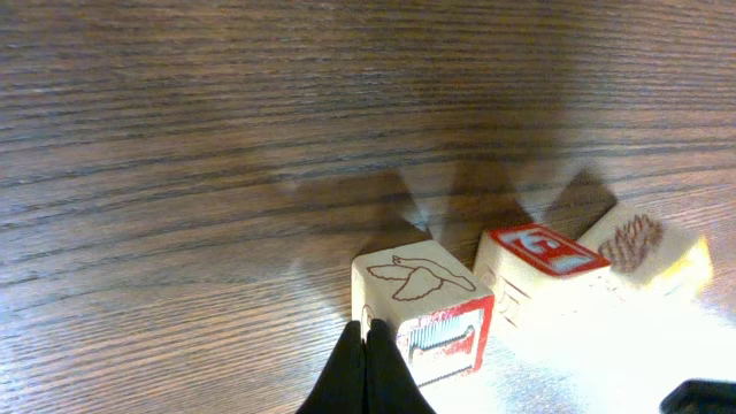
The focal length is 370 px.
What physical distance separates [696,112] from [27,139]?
221 mm

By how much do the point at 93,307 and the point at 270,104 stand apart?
65mm

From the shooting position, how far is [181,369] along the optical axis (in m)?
0.106

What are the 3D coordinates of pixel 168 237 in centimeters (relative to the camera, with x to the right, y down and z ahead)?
(-4.8, 0.7, 9.0)

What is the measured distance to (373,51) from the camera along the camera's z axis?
0.091 meters

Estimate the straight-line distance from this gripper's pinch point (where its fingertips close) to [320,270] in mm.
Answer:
26

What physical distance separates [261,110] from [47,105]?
0.131ft

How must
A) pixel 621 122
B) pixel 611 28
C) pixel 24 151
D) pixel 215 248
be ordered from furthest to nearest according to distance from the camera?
pixel 621 122 > pixel 611 28 > pixel 215 248 > pixel 24 151

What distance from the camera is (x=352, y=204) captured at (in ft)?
0.349

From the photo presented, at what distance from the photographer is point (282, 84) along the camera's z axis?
0.086 meters

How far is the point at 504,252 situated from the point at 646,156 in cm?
8.6

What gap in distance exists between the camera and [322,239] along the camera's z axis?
10.7cm

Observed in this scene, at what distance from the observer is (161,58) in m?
0.075

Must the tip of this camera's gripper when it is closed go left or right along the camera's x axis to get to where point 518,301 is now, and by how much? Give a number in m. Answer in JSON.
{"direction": "right", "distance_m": 0.048}

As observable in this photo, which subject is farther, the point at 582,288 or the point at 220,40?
the point at 582,288

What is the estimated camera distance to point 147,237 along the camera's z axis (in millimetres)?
88

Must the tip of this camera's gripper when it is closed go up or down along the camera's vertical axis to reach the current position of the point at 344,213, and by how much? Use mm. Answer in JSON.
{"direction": "up", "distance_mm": 32}

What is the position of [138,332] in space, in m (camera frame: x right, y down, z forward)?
(-0.060, 0.032, 0.096)

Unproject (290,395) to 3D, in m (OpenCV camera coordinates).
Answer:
(-0.027, 0.064, 0.127)

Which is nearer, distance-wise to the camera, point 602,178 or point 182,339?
point 182,339

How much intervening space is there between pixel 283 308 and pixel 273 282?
1.0 centimetres

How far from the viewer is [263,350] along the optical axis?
114 millimetres

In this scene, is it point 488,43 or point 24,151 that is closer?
point 24,151

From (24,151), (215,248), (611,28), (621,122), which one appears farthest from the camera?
(621,122)

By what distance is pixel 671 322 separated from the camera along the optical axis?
233 millimetres

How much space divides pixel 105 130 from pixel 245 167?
0.095ft

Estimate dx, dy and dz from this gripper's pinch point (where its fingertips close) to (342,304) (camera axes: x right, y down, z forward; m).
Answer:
(-0.008, -0.003, 0.024)
